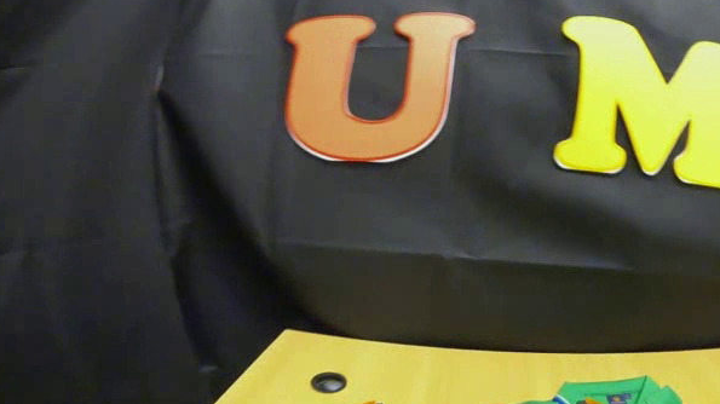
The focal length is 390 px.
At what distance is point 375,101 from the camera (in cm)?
59.6

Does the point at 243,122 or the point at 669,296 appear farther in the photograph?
the point at 243,122

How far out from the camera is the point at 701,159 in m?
0.43

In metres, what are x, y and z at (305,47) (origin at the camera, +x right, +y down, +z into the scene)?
(-0.113, -0.300, 0.625)

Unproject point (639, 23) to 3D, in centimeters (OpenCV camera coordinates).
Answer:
(40.8, -36.2, 45.0)

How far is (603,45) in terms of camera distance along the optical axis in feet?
1.56

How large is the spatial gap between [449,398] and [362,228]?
12.61 inches

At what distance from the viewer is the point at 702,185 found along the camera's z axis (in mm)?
433

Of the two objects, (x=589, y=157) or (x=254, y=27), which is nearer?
(x=589, y=157)

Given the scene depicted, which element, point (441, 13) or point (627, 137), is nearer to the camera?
point (627, 137)

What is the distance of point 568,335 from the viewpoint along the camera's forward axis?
1.725ft

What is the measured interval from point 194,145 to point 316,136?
229mm

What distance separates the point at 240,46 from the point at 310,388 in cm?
64.6

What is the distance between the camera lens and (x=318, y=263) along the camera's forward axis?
64.5 centimetres

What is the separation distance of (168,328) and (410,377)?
46.7 centimetres

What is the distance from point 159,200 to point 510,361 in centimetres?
68.6

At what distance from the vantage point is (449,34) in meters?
0.55

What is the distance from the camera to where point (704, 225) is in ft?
1.42

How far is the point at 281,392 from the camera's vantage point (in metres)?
0.49

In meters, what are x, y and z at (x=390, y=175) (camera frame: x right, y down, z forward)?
(0.045, -0.045, 0.593)

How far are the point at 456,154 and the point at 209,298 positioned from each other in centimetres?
54.4
